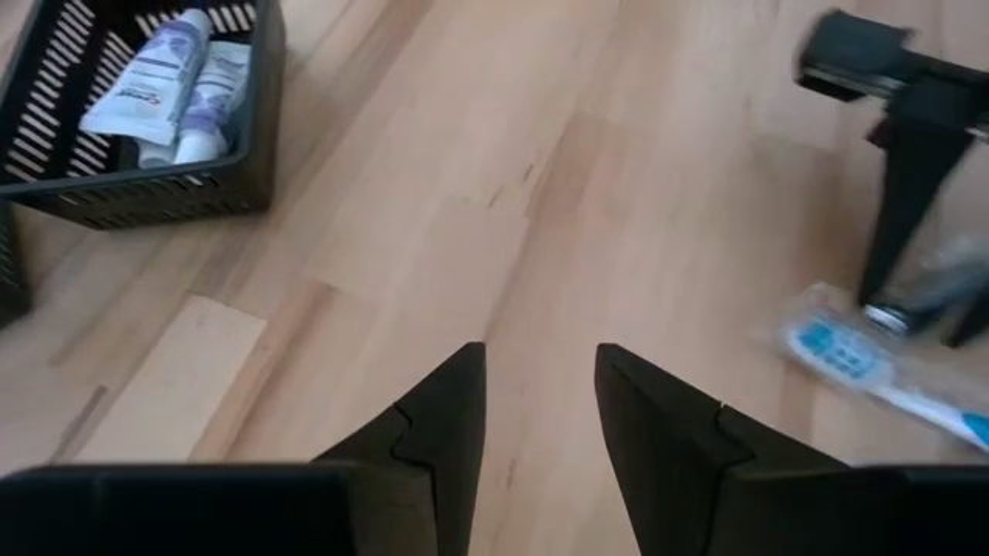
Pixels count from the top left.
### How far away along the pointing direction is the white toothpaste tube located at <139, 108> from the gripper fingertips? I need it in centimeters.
Roughly 15.4 centimeters ahead of the tips.

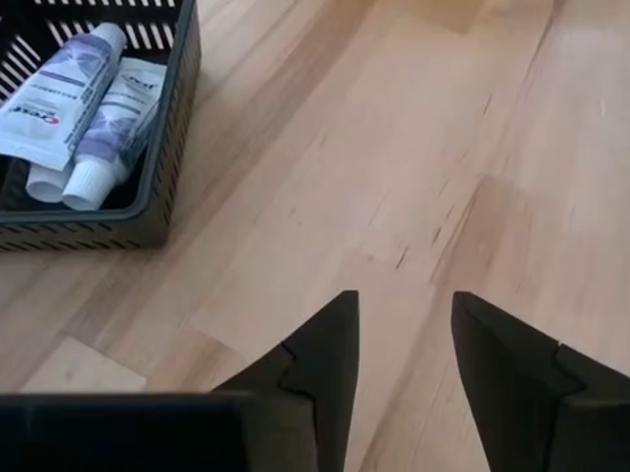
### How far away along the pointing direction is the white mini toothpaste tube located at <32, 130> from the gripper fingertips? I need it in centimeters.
Roughly 9.4 centimeters ahead of the tips.

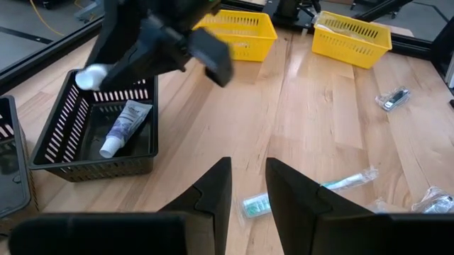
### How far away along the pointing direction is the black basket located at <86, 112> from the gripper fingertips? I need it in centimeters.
Roughly 20.2 centimeters ahead of the tips.

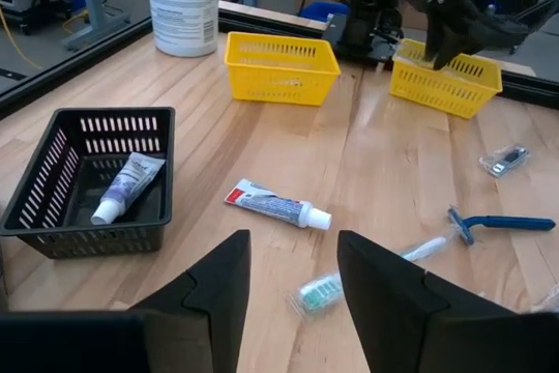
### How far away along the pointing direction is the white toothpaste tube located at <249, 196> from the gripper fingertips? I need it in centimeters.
Roughly 21.1 centimeters ahead of the tips.

